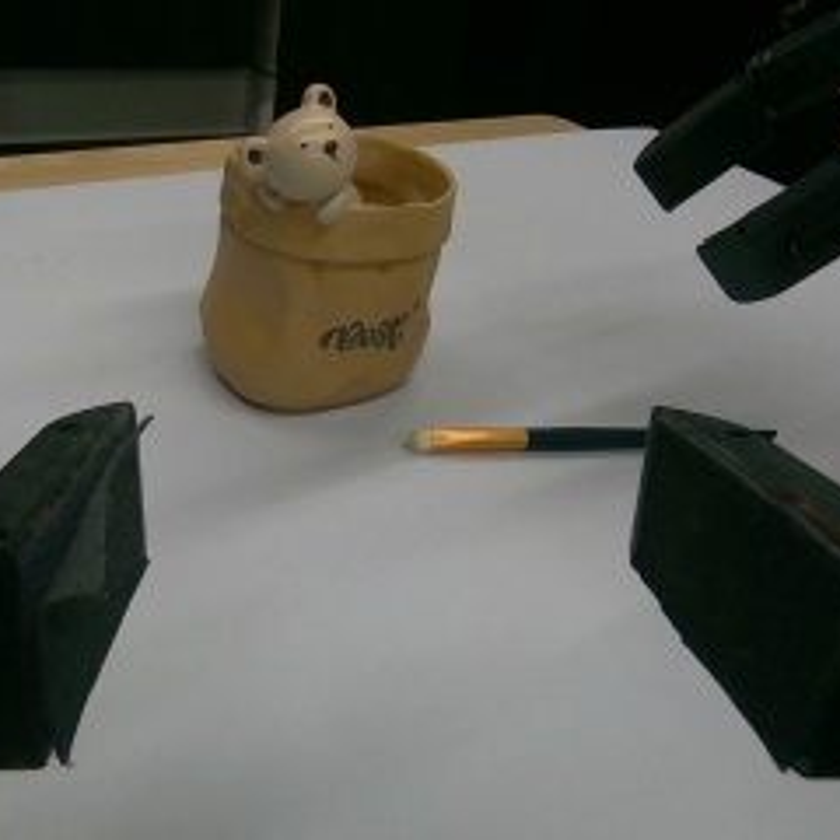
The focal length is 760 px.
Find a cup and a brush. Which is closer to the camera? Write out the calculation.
Cup: at (327, 278), depth ≈ 23.8 cm
Brush: at (551, 435), depth ≈ 27.0 cm
Depths: 23.8 < 27.0
Answer: cup
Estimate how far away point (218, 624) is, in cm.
19.6
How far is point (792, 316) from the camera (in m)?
0.388
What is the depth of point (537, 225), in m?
0.439
